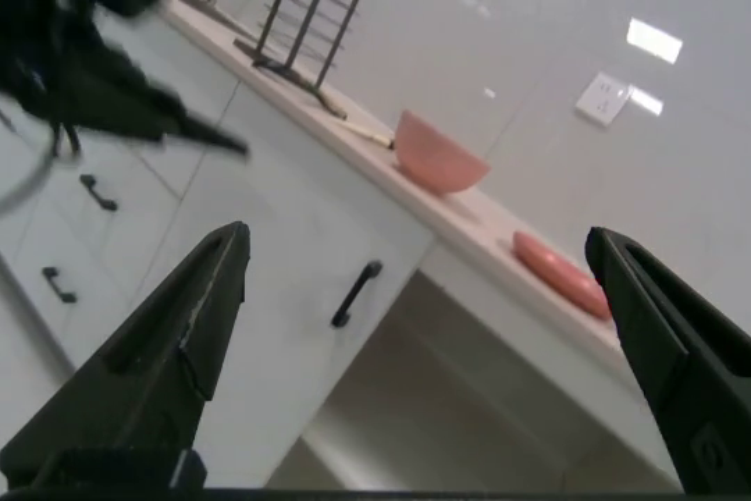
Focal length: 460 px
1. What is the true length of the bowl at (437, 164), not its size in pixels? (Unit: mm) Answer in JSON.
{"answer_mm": 121}
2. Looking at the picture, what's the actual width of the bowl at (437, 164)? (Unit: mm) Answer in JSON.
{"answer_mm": 72}
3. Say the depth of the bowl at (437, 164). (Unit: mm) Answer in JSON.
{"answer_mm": 590}
